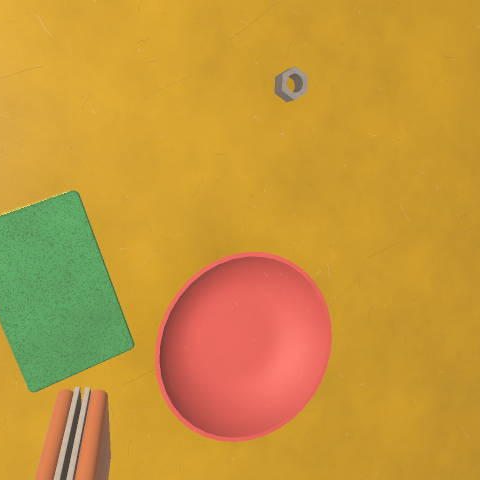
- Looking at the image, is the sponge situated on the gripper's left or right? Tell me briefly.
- Should be left.
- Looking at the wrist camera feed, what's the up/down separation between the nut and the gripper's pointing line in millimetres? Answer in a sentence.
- Jog 19 millimetres up.
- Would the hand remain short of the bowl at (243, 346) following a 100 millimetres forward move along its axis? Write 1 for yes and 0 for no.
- 1
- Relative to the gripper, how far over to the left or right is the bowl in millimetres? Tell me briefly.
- Just about 70 millimetres right.
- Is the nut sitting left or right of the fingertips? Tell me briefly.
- Right, I think.
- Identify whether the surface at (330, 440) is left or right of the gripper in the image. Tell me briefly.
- right
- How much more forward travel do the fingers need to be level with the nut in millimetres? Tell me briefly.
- 282 millimetres along the approach axis.
